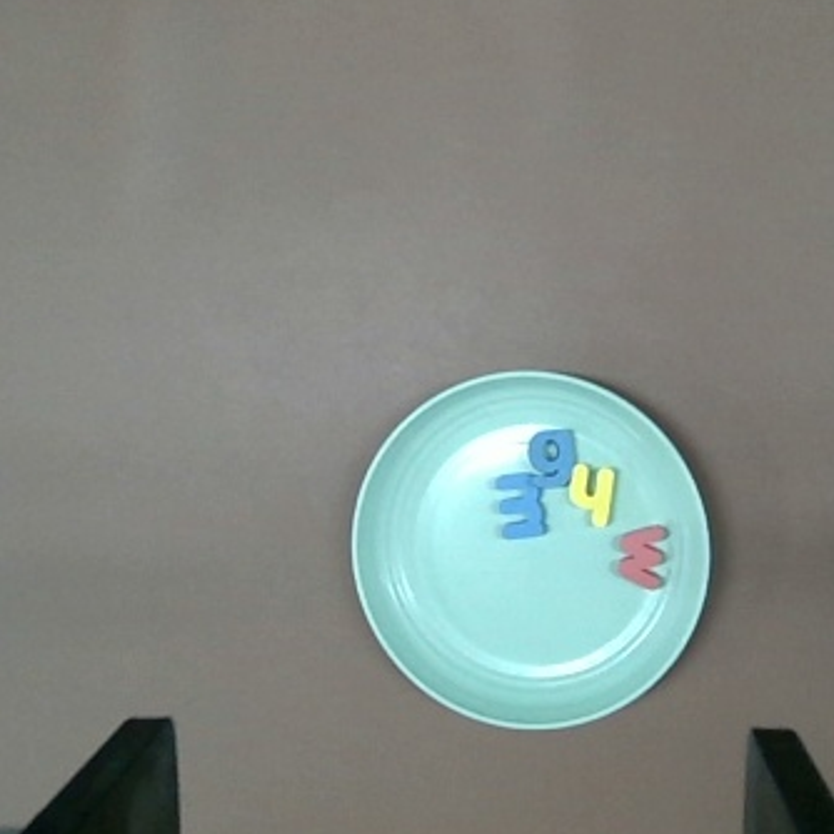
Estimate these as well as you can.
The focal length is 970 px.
### How far is the pale mint-green round plate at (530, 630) displaced sideways from the gripper fingers in centimeters?
right 1.3

### Would moving the gripper 20 cm in its pointing direction leave it still before the pale mint-green round plate? True or false?
true

